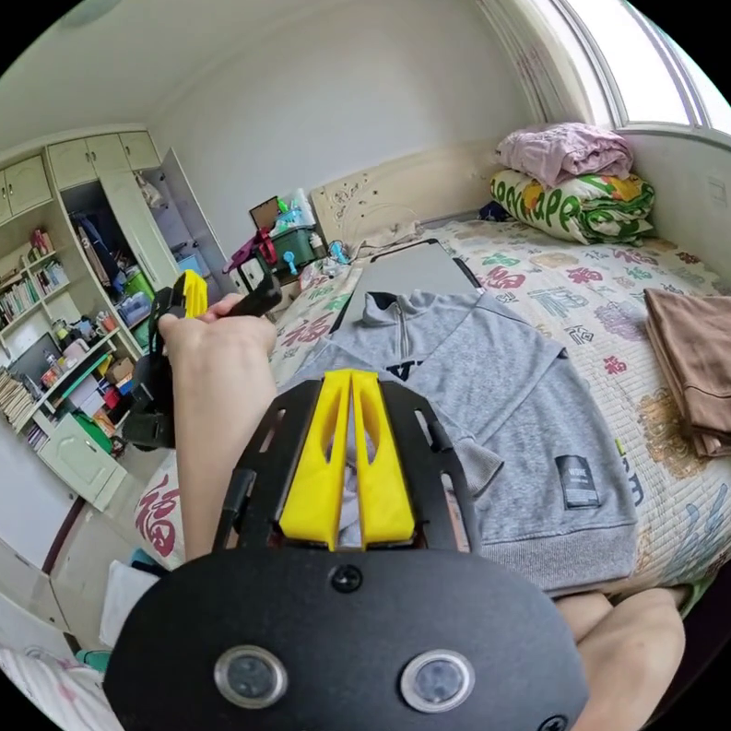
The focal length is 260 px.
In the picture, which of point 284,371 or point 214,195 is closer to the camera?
point 284,371

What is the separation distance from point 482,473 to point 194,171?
4.281 metres

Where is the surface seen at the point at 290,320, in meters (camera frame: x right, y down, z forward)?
(-0.474, -0.292, 1.606)

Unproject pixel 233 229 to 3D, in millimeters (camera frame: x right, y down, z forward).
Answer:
(-1740, -1860, 2975)

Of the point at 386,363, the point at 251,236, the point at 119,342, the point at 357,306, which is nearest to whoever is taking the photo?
the point at 386,363

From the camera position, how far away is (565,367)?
0.544 m

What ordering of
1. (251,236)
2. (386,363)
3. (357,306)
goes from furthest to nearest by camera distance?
(251,236) → (357,306) → (386,363)

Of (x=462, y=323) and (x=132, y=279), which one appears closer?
(x=462, y=323)

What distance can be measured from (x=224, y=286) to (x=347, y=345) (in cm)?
331.7

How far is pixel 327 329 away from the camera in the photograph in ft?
4.057

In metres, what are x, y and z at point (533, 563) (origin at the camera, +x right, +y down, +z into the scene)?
(0.240, 0.269, 0.252)

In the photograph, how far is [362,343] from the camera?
951mm

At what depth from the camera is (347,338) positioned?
3.382 feet

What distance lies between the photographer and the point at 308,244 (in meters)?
2.761

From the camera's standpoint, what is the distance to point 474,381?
0.597m

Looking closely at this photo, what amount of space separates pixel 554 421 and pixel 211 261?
4212mm

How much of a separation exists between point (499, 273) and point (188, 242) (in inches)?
162.42

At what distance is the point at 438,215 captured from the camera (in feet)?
8.516

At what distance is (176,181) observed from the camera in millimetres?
2548

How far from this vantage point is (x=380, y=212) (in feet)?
8.786

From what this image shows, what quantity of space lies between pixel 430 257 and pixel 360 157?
179.4 cm

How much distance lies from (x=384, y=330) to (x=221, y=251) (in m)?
3.341

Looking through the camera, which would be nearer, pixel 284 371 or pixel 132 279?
pixel 284 371
